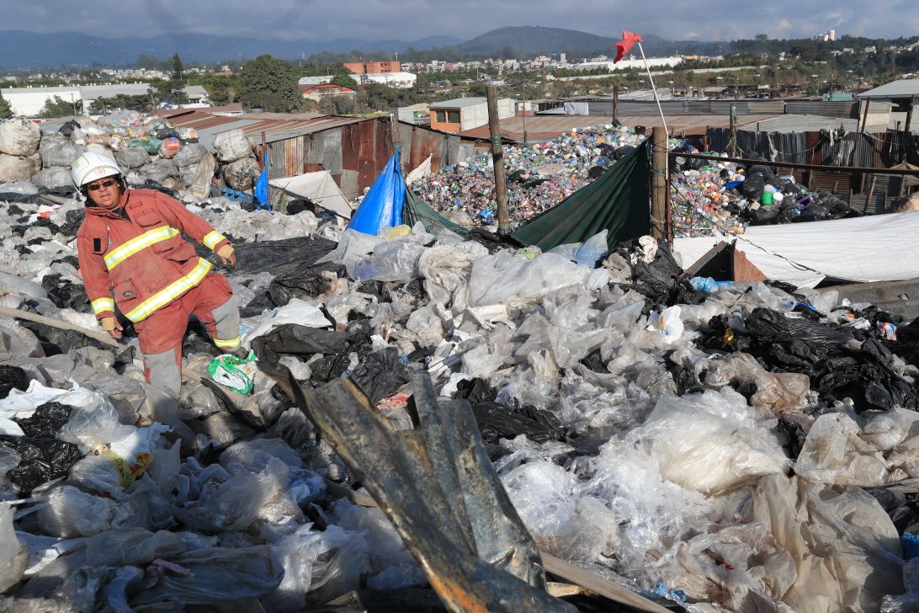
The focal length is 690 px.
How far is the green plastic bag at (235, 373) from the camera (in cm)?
404.3
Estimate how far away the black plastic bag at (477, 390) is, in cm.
379.1
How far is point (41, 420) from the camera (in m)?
2.855
